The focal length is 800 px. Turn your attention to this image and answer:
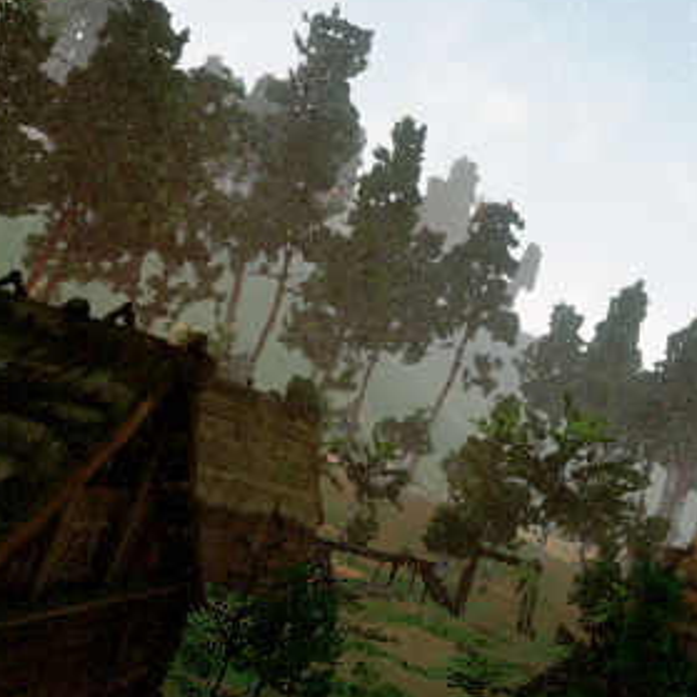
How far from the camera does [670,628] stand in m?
20.6

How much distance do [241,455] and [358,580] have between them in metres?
10.9

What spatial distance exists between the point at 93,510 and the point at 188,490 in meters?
1.98

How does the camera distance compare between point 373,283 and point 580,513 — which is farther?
point 373,283

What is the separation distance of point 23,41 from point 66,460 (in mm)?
48395

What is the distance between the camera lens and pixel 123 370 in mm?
13370

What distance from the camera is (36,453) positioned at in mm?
11756

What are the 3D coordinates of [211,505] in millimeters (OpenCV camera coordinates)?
(-4916, 5967, 32569)

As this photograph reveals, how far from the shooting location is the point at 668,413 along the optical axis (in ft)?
246

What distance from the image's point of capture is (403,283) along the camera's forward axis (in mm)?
77699

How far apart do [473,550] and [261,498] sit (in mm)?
15766

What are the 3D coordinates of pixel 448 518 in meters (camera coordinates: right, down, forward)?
(5.64, 9.11, 43.24)

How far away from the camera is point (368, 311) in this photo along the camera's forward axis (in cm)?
7683

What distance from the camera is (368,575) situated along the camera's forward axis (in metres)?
42.8

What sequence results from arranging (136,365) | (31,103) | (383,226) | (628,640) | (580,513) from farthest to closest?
(383,226), (31,103), (580,513), (628,640), (136,365)

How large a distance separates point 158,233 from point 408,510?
95.9ft

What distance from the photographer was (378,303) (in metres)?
76.5

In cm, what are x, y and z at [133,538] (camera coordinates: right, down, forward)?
(-358, 330, 1521)

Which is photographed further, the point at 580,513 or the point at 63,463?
the point at 580,513

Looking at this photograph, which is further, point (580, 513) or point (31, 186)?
point (31, 186)

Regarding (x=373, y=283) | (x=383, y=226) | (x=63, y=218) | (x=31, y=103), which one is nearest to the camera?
(x=31, y=103)

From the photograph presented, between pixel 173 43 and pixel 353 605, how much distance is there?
41.7m

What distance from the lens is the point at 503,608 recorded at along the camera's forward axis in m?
49.3
